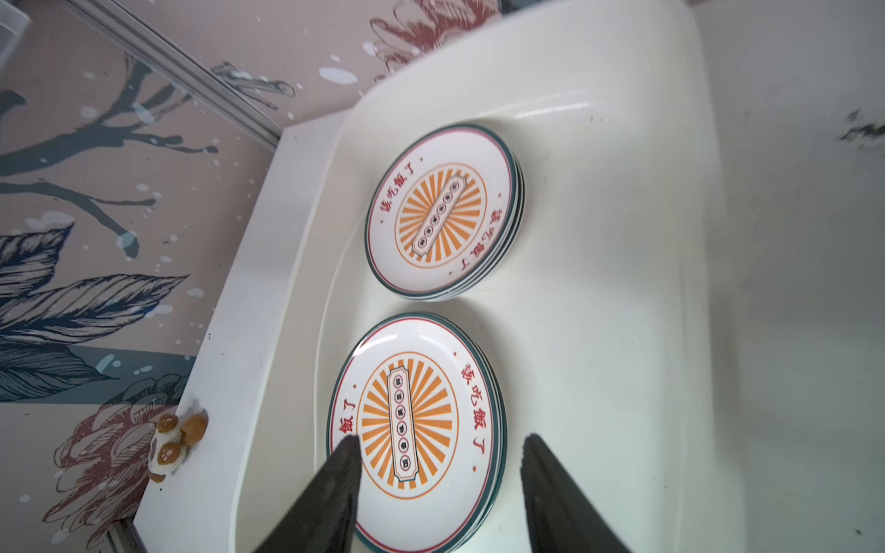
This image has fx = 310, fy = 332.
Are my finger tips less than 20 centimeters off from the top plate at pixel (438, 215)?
No
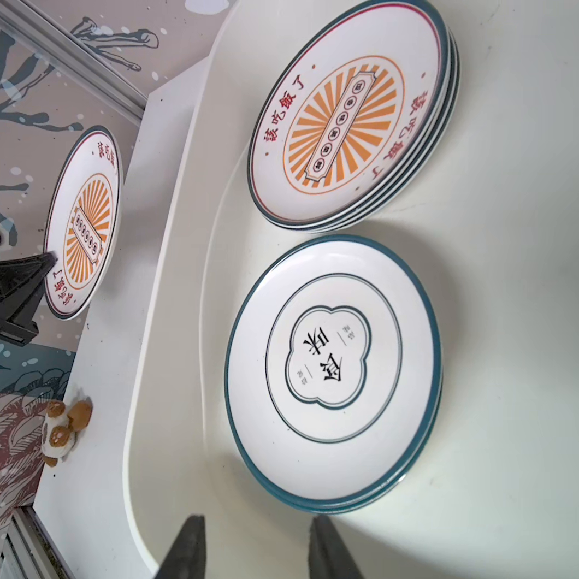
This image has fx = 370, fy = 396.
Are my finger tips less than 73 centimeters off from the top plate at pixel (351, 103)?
Yes
